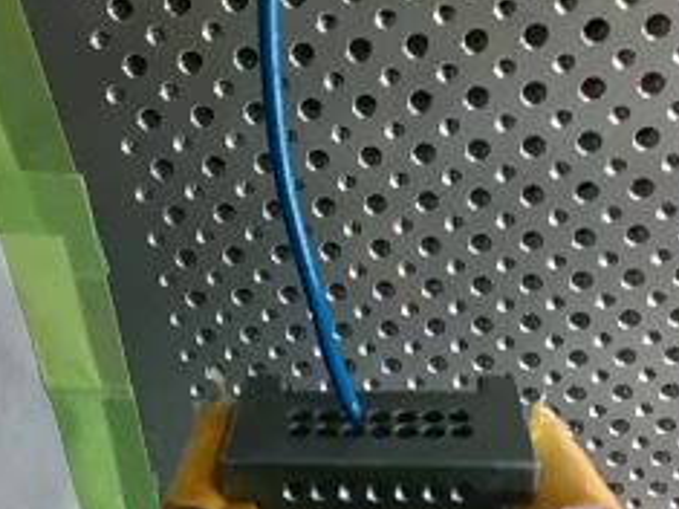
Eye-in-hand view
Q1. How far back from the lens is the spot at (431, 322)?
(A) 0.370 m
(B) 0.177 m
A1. A

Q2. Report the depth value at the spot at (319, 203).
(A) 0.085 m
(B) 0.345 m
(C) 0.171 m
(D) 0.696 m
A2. B

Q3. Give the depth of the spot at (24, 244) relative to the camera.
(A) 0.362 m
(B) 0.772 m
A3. A

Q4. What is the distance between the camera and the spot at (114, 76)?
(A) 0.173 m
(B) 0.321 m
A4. B

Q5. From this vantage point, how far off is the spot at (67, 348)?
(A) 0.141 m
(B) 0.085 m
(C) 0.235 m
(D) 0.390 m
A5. D

